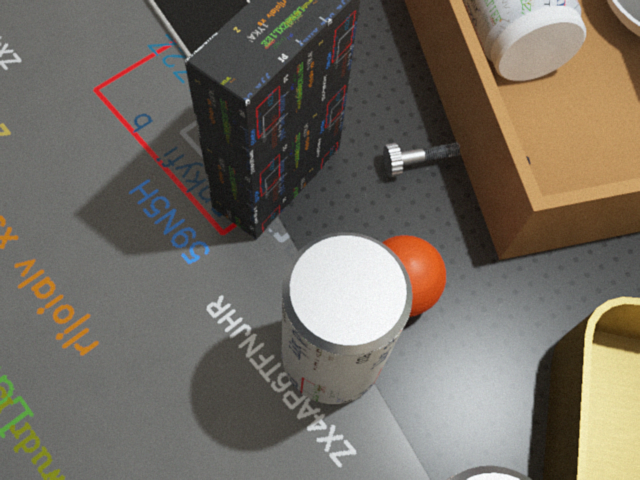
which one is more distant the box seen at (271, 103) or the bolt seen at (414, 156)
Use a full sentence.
Between the box seen at (271, 103) and the bolt seen at (414, 156), the object deeper in the scene is the bolt.
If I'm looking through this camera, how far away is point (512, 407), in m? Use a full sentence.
The distance between the lens and point (512, 407) is 0.45 metres.
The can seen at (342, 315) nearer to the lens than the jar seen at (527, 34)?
Yes.
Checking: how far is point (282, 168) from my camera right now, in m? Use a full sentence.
Point (282, 168) has a depth from the camera of 0.45 metres.
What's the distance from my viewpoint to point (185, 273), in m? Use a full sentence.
The image puts point (185, 273) at a depth of 0.48 metres.
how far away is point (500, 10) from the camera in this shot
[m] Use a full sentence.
The camera depth at point (500, 10) is 0.51 metres.
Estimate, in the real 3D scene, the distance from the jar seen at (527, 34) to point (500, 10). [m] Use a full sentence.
The Euclidean distance from the jar seen at (527, 34) to point (500, 10) measures 0.03 metres.
